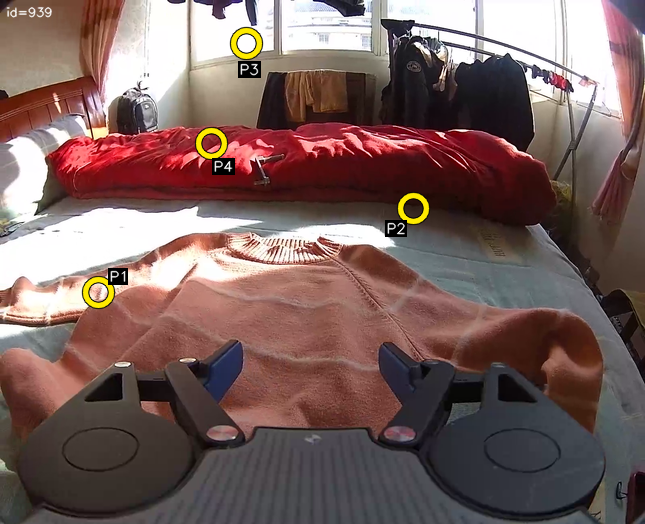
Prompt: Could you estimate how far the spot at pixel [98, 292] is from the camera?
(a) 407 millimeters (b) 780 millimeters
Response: (a) 407 millimeters

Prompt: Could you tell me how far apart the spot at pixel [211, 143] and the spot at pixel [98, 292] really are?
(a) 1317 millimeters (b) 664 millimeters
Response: (b) 664 millimeters

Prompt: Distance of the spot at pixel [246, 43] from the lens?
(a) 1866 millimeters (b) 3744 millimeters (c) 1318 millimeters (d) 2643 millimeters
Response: (a) 1866 millimeters

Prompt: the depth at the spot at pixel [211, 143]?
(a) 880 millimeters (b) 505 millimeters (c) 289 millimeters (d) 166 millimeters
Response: (a) 880 millimeters

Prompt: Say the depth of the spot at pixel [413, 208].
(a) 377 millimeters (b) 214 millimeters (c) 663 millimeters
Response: (c) 663 millimeters

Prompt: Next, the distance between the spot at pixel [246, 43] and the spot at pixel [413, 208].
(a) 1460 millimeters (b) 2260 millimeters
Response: (b) 2260 millimeters

